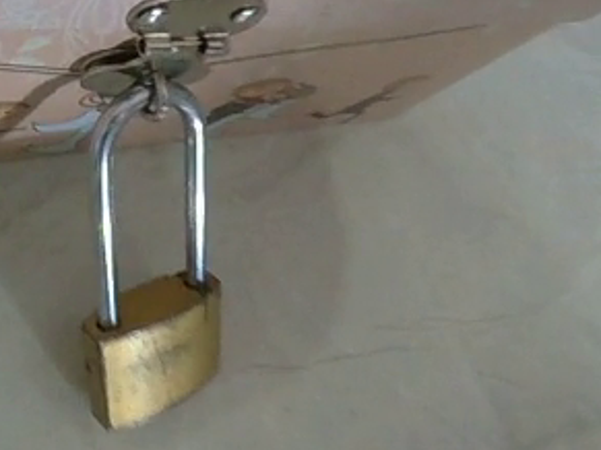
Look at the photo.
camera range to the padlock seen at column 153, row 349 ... 16 centimetres.
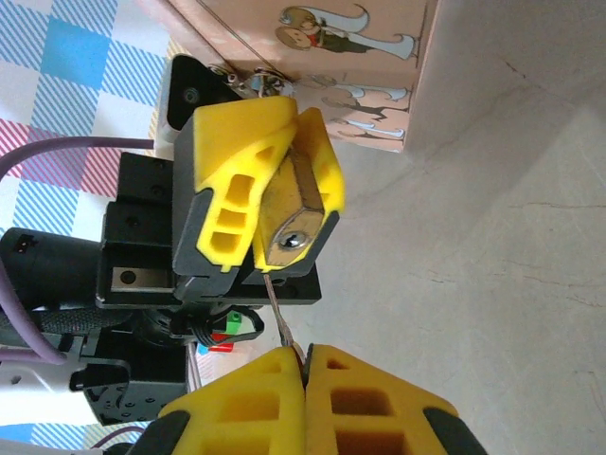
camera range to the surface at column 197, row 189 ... 11 centimetres.
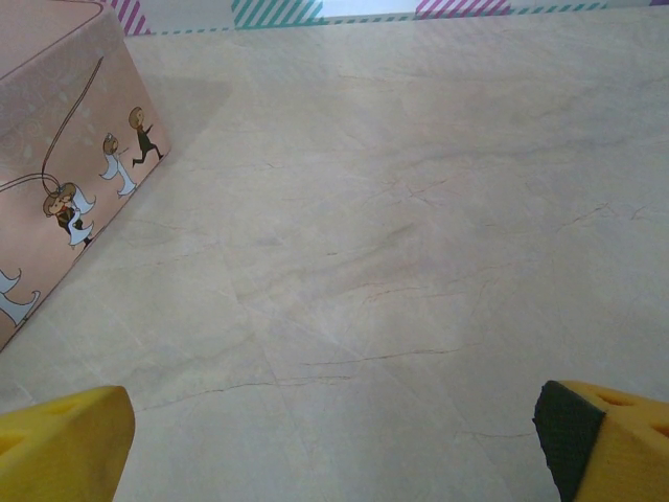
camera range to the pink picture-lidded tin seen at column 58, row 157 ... 19 centimetres.
